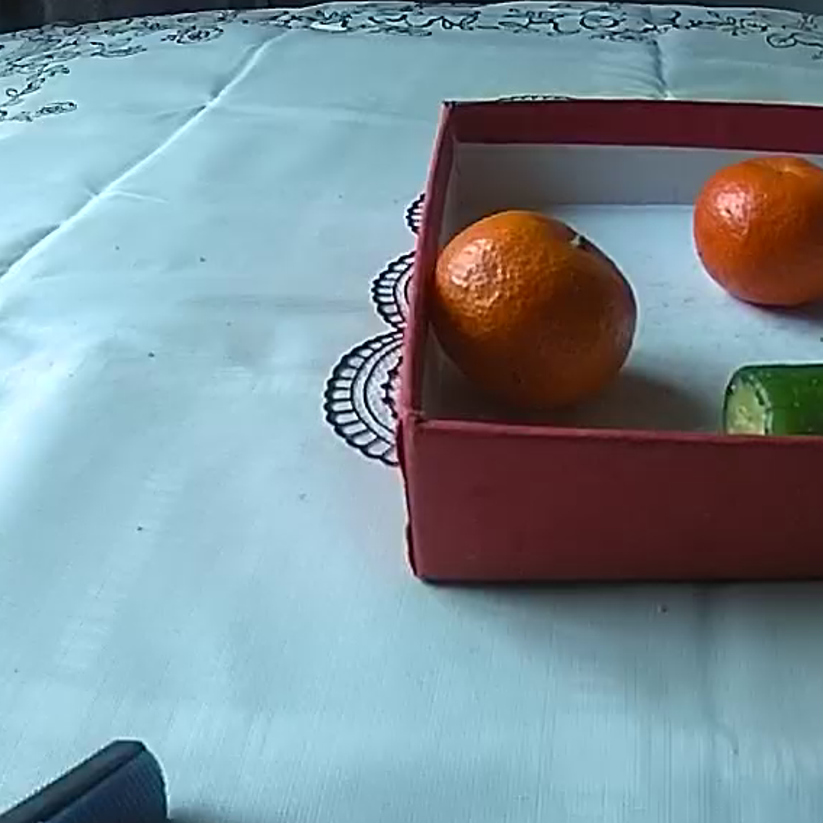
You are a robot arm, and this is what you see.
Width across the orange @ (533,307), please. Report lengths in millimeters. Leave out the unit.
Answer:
44
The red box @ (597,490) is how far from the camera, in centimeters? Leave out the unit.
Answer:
17.9
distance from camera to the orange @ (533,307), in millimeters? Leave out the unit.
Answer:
215
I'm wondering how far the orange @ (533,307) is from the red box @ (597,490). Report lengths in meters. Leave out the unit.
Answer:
0.053
